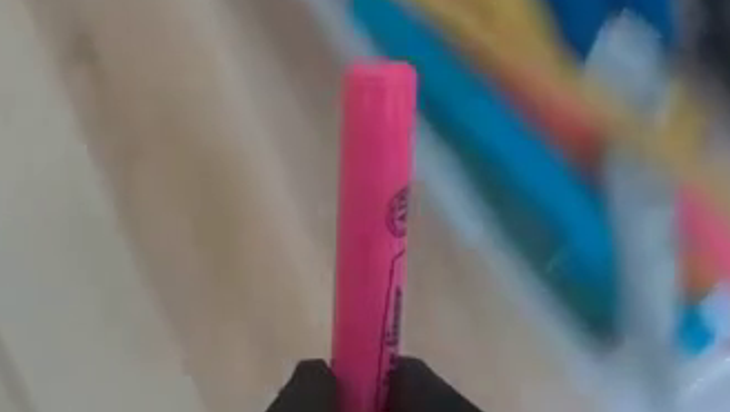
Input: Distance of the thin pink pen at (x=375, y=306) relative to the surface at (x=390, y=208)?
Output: 0.013 metres
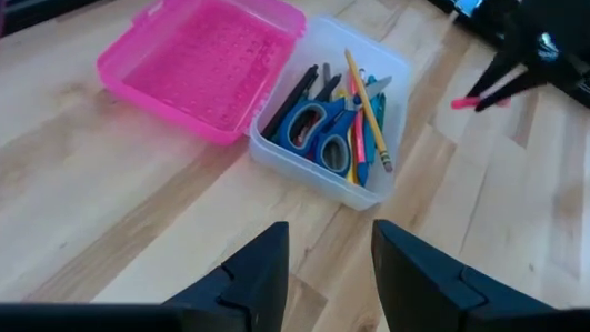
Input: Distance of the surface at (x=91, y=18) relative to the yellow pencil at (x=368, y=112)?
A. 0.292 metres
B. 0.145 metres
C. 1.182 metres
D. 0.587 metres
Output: A.
